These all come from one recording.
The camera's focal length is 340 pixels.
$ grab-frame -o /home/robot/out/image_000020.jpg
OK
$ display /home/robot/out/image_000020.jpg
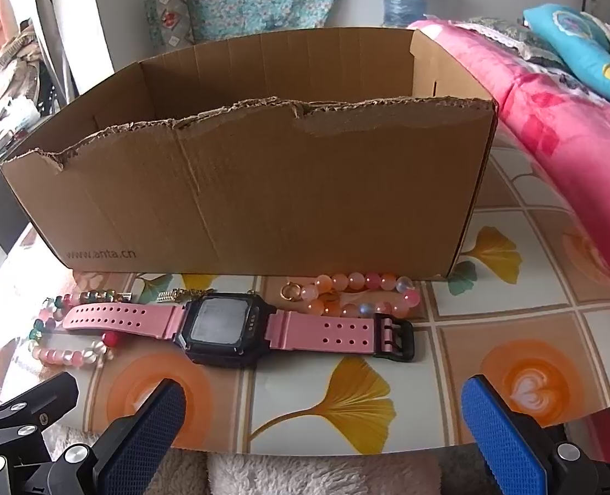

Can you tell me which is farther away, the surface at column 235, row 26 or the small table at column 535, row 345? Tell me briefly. The surface at column 235, row 26 is further.
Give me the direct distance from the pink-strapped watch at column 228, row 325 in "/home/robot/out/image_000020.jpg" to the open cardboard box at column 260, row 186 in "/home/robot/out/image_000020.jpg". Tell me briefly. Estimated: 7.2 centimetres.
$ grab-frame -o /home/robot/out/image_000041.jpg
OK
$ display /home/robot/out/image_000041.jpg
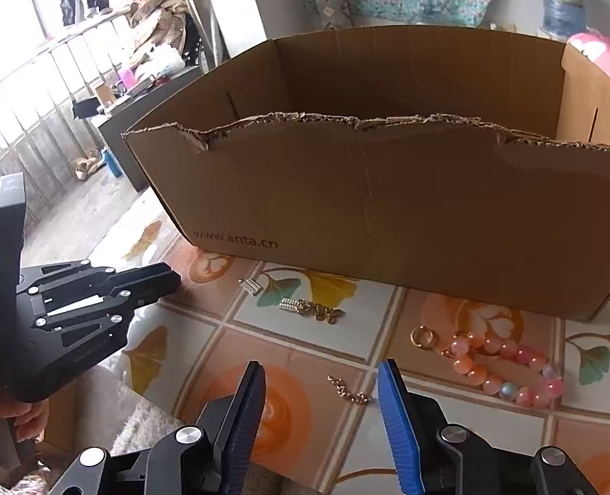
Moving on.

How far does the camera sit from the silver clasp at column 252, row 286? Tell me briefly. Somewhere near 20.7 centimetres.
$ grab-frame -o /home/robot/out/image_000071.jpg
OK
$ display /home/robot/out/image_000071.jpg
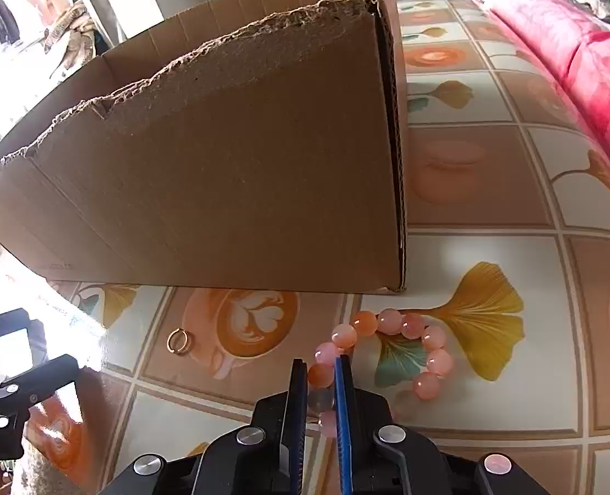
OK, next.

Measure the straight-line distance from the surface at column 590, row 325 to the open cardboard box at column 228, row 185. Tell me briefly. It comes to 14.7 centimetres.
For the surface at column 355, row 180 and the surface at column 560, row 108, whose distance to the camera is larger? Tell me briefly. The surface at column 560, row 108, I'd say.
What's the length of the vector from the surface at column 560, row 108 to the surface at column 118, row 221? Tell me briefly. It comes to 29.4 centimetres.
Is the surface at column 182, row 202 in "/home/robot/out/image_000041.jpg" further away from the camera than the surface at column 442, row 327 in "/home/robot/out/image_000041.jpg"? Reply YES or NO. YES
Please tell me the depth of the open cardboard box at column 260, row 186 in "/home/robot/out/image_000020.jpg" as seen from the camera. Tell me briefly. That's 15.6 centimetres.
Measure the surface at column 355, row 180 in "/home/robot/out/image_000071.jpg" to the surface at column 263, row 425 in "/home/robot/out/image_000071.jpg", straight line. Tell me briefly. roughly 7.2 centimetres
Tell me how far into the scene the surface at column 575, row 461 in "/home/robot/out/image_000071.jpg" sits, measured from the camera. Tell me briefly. Estimated at 7.0 centimetres.
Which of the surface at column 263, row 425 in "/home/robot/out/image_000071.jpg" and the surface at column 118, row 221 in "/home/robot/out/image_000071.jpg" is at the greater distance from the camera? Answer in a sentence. The farther one is the surface at column 118, row 221 in "/home/robot/out/image_000071.jpg".
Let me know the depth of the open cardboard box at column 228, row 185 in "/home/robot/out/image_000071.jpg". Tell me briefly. Its depth is about 10.1 centimetres.
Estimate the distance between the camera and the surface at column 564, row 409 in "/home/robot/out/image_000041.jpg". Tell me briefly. About 10.7 centimetres.
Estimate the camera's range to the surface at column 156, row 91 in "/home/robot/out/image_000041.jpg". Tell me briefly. About 128.3 centimetres from the camera.
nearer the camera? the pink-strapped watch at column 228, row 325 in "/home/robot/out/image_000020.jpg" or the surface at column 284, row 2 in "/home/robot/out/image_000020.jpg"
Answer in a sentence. That would be the pink-strapped watch at column 228, row 325 in "/home/robot/out/image_000020.jpg".
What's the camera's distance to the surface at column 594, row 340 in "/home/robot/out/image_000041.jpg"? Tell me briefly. Roughly 12.3 centimetres.
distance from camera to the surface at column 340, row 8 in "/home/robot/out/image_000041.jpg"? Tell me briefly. I'd estimate 161.6 centimetres.
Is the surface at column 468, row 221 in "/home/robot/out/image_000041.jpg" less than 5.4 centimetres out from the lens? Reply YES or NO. NO
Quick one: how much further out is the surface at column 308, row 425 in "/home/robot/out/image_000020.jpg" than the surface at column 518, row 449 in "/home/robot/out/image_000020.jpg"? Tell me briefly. My estimate is 8.0 centimetres.
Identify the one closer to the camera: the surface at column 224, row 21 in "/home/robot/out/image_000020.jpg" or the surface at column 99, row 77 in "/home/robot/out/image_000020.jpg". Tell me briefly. Going with the surface at column 99, row 77 in "/home/robot/out/image_000020.jpg".
